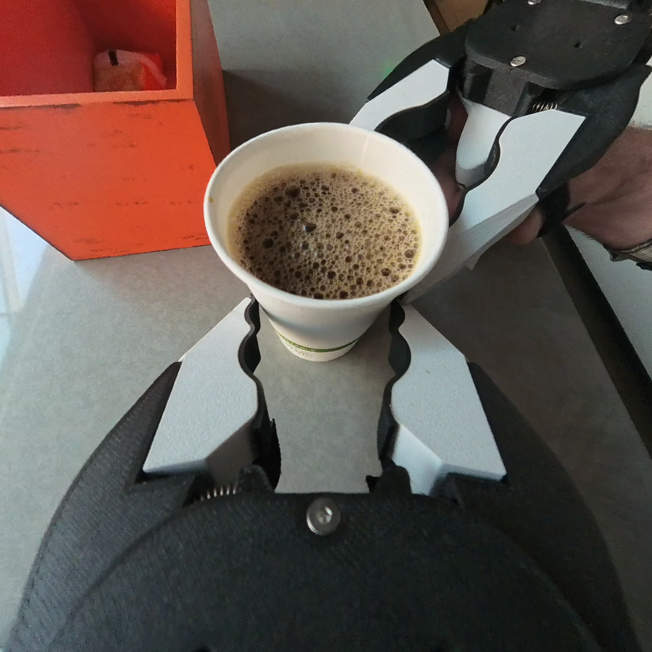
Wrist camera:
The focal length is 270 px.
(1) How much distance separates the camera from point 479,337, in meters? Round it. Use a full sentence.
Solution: In this image, the depth of point 479,337 is roughly 0.20 m.
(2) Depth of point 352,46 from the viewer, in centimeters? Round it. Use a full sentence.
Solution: In this image, the depth of point 352,46 is roughly 36 cm.
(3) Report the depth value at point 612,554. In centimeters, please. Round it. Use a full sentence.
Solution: The camera sees point 612,554 at a depth of 15 cm.
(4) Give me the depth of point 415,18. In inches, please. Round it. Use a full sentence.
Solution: Seen from the camera, point 415,18 lies at a depth of 16 in.
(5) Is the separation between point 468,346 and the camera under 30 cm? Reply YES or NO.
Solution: YES.
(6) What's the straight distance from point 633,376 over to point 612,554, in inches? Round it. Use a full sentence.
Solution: The distance from point 633,376 to point 612,554 is 72 in.
